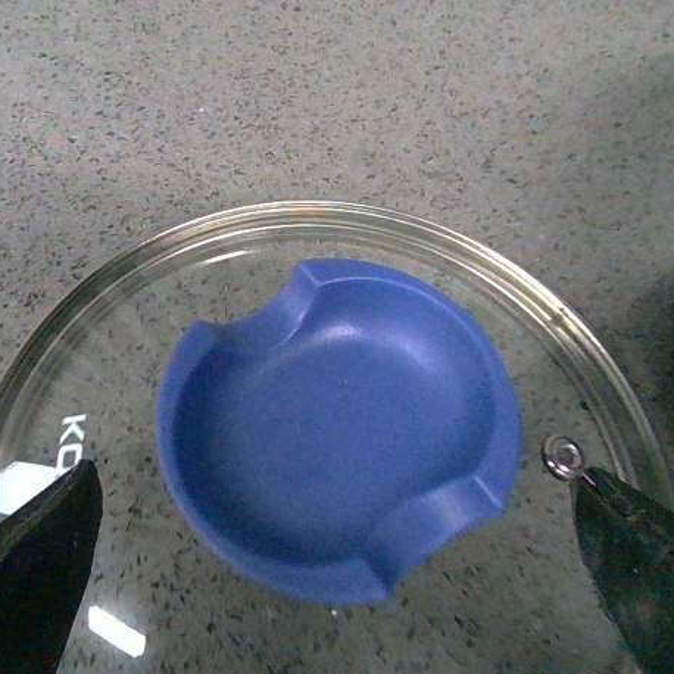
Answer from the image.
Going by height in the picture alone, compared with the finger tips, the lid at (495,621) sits lower.
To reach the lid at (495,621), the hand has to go right.
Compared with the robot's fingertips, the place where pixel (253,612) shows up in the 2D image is lower.
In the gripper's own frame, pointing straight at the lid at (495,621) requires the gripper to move down.
